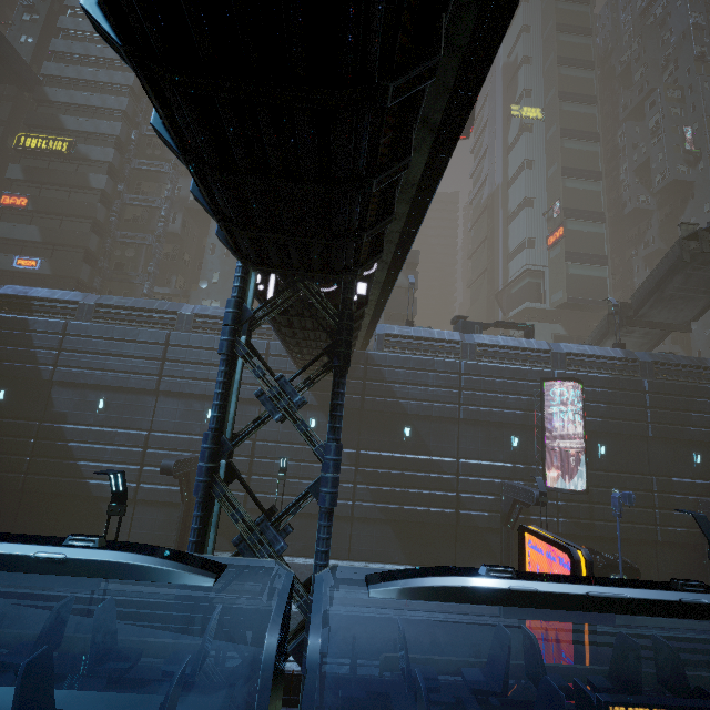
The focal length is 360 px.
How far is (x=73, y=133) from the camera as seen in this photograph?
114 feet

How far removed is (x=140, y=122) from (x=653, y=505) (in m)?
53.6

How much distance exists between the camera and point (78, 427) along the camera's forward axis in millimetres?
19984

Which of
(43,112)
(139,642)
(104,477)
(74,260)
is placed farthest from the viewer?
(43,112)

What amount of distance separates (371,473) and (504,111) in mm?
64285

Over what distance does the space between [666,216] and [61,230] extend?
72.7 metres

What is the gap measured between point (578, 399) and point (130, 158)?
4504 cm

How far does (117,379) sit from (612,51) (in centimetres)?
8924

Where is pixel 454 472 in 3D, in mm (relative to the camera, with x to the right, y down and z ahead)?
(5825, 6867, 20828)

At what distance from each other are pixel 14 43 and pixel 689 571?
74.2 meters

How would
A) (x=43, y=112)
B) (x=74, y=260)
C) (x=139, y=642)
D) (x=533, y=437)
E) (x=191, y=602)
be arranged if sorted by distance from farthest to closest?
(x=43, y=112), (x=74, y=260), (x=533, y=437), (x=191, y=602), (x=139, y=642)

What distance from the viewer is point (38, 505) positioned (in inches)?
757

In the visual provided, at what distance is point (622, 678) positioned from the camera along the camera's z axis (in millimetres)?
5270

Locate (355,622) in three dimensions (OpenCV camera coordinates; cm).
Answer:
(2, 1006, 1334)

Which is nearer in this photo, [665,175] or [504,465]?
[504,465]

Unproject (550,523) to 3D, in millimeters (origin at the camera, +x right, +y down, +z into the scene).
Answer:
(11359, 9750, 20594)

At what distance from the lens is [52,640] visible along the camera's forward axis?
4.92 m

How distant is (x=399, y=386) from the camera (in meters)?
21.7

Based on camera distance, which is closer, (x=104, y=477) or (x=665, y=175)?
(x=104, y=477)

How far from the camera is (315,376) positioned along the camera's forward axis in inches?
353

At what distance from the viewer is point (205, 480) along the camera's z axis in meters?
7.28

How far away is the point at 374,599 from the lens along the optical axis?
1530cm

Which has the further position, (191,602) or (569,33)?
(569,33)
